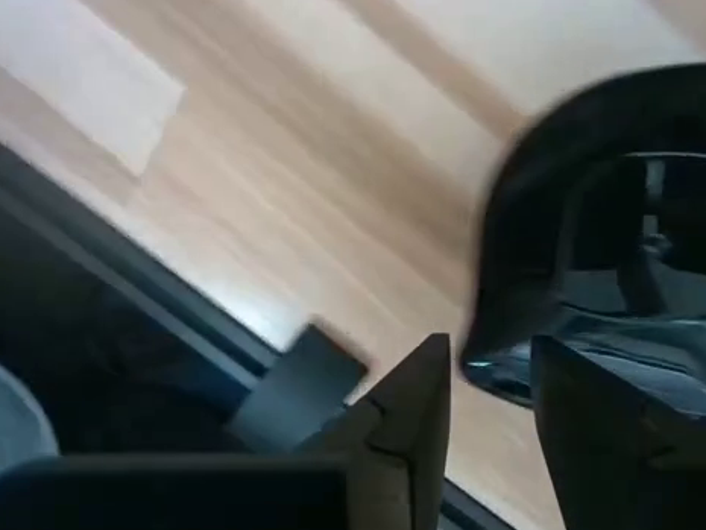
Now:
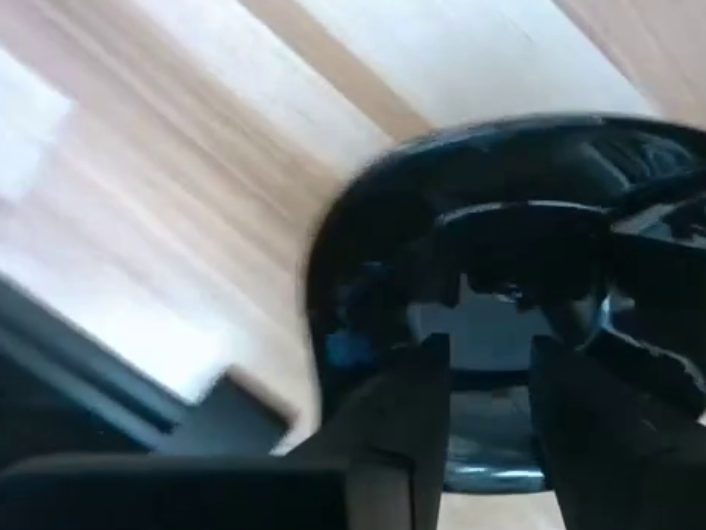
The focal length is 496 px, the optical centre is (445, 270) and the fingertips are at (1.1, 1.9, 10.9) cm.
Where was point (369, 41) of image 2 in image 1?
[457, 35]
